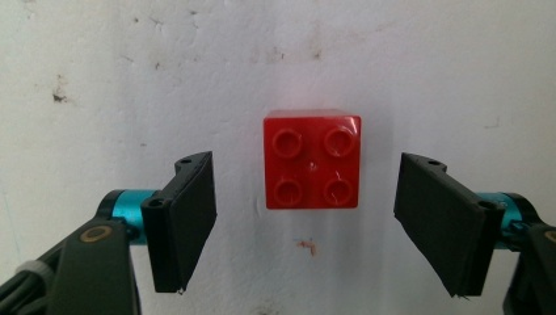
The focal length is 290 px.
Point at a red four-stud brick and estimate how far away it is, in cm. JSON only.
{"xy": [312, 159], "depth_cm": 9.3}
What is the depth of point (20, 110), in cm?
13.2
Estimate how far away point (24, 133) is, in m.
0.13
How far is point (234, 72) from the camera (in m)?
0.12
